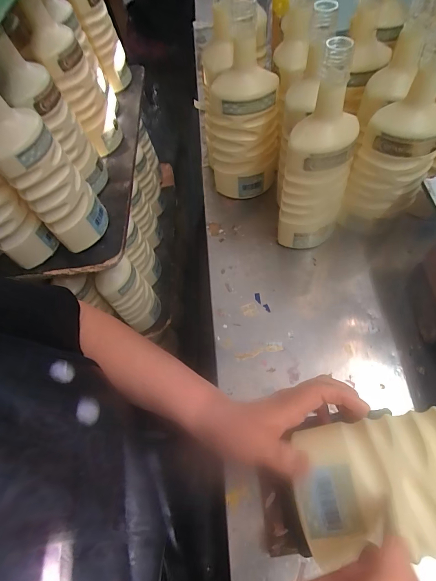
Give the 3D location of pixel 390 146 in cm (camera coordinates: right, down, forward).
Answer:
(21.9, -17.7, 38.9)

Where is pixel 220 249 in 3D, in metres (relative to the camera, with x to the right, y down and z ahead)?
(0.008, -0.065, 0.530)

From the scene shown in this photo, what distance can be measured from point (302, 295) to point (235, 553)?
0.329m

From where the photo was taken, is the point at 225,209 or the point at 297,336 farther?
the point at 225,209

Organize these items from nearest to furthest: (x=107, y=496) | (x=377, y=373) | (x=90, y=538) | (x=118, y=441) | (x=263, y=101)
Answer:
(x=90, y=538), (x=107, y=496), (x=118, y=441), (x=377, y=373), (x=263, y=101)

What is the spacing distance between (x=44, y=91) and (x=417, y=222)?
0.582 m

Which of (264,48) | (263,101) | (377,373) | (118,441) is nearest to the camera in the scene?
(118,441)

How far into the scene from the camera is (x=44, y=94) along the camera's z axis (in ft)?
1.495

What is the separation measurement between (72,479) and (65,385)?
0.076 meters

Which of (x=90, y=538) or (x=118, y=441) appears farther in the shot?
(x=118, y=441)

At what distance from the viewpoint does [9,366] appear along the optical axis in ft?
0.785

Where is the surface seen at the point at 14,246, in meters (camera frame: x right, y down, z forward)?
(-0.285, -0.059, 0.481)

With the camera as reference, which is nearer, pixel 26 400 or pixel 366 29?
pixel 26 400

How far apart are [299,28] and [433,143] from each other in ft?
0.898

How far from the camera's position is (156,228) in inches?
34.44

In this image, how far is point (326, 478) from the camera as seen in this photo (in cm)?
22.8

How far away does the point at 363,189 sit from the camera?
451 millimetres

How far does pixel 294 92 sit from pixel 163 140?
1.172m

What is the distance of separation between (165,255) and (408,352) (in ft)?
2.057

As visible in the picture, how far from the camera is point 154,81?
1.286 m

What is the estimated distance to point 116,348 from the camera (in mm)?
342

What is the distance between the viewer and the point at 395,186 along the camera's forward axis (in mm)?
428

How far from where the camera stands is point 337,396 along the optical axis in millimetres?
255
